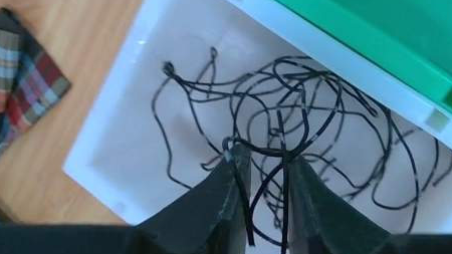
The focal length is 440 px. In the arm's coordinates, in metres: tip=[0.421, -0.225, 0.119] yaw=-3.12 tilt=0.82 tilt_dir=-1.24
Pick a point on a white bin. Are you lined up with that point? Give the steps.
White bin: pixel (201, 12)
Going straight down, the gripper lands at: (323, 122)
Offset right in the image ~ -0.048 m
Offset up in the image ~ 0.055 m
Image right, in the arm's axes = (cos(yaw), sin(yaw)) = (cos(-3.12), sin(-3.12)) = (-1.000, -0.022)
Image up, in the arm's axes = (-sin(yaw), cos(yaw)) = (0.022, -1.000)
Move = offset right * image right + offset up * image up = -0.048 * (-1.000, -0.022) + 0.055 * (0.022, -1.000) = (0.049, -0.054) m
New position = tip + move = (0.421, -0.225) + (0.049, -0.054) = (0.470, -0.279) m
Distance to move = sqrt(0.049**2 + (-0.054)**2) = 0.073 m
Lined up (within 0.02 m)? 0.073 >= 0.02, so no
